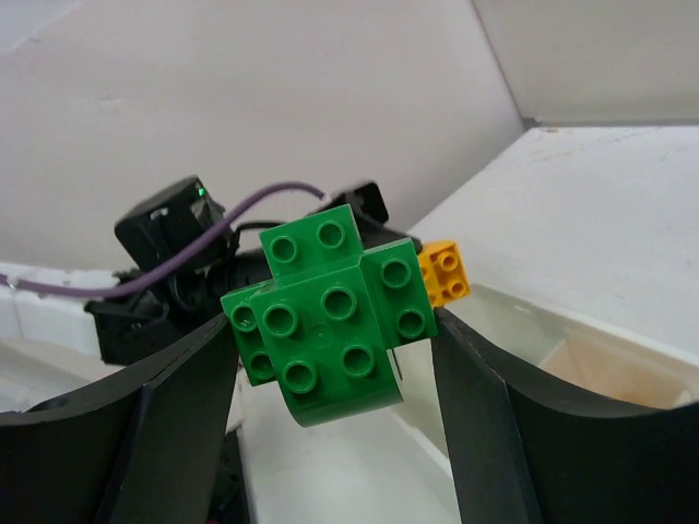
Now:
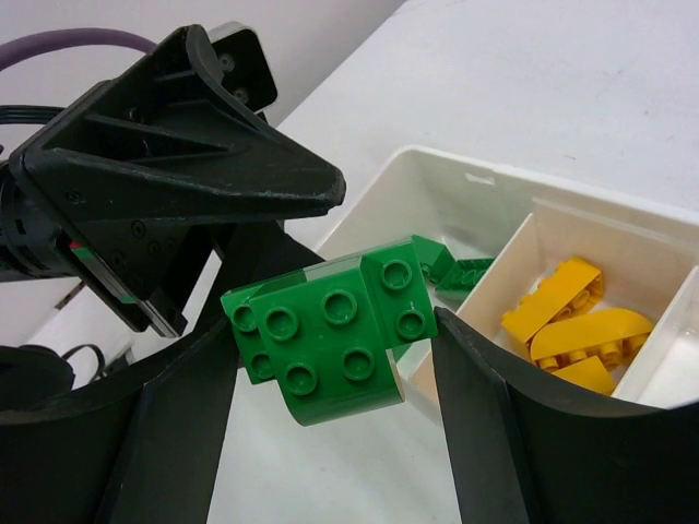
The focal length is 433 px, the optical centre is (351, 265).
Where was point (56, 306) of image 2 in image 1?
hidden
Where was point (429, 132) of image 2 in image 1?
[502, 267]
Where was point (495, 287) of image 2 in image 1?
hidden
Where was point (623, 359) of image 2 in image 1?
hidden
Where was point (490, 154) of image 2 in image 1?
[551, 289]
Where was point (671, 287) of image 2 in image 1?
hidden
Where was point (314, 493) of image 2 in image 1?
out of view
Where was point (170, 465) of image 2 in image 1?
on the gripper
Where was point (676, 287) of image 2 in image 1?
hidden
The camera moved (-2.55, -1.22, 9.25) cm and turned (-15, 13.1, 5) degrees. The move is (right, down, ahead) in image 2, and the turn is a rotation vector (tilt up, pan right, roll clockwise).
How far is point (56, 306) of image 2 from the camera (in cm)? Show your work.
Same point in image 1: hidden, so can't triangulate
Depth: about 64.0 cm
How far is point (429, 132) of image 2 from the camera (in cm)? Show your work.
Same point in image 1: (502, 267)
Lens distortion: small
Corrected for the turn = (502, 267) rotated by (15, -13.1, -5) degrees = (395, 145)
Parallax in x = 395 - 429 = -34 px
Pixels from centre = 395 - 351 = 44 px
Depth = (focal length * move right - pixels from centre * move ahead) / parallax = (433 * (-2.55) - 44 * 9.25) / (-34) = (-1104.15 - 407) / (-34) = -1511.15 / (-34) = 44.4 cm
